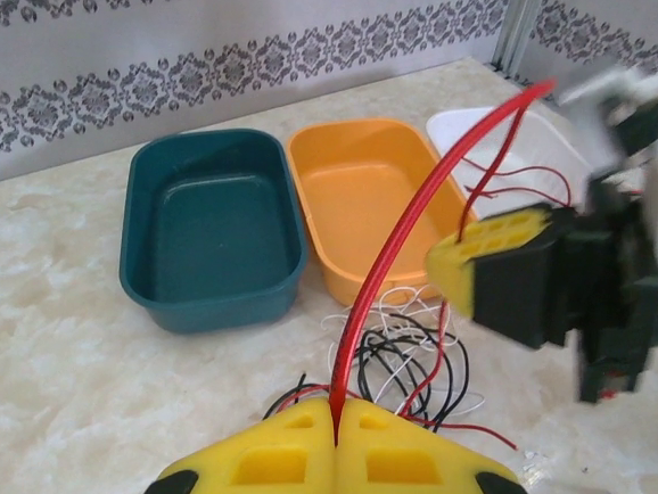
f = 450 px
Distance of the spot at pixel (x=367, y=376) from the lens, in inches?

It's about 15.6 in away.

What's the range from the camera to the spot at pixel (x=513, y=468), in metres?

Maybe 0.346 m.

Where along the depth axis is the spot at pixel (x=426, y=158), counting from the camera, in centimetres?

52.0 cm, roughly.

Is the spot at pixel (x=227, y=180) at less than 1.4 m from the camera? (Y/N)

Y

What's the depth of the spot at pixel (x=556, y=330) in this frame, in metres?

Roughly 0.208 m from the viewpoint.

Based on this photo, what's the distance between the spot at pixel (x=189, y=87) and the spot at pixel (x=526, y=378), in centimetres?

Somewhere around 53.0 cm.

